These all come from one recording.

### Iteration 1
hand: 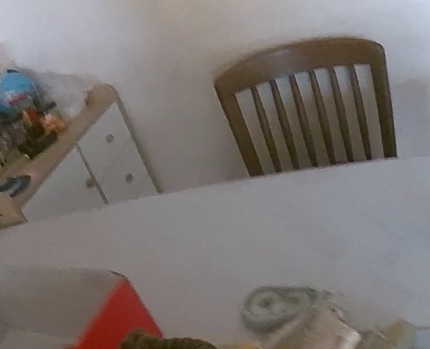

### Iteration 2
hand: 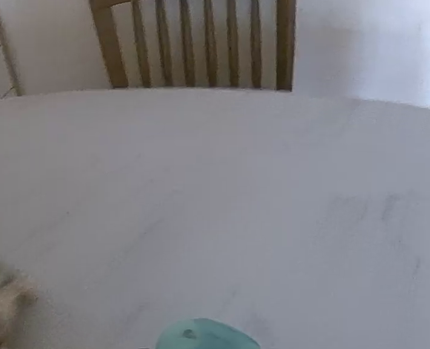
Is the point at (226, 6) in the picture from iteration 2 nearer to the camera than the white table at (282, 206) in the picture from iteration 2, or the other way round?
The white table at (282, 206) in the picture from iteration 2
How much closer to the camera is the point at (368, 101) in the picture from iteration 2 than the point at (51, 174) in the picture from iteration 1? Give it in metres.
0.520m
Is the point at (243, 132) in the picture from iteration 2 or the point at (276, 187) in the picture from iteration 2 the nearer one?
The point at (276, 187) in the picture from iteration 2
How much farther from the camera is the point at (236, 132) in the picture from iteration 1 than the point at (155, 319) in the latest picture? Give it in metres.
0.901m
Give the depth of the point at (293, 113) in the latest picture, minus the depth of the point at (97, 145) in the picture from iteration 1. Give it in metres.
-0.726m
